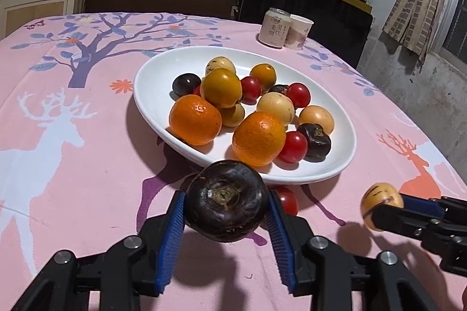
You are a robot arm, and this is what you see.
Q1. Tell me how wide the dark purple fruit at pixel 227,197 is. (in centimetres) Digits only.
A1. 3.9

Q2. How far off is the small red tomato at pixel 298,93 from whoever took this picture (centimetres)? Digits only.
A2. 26.5

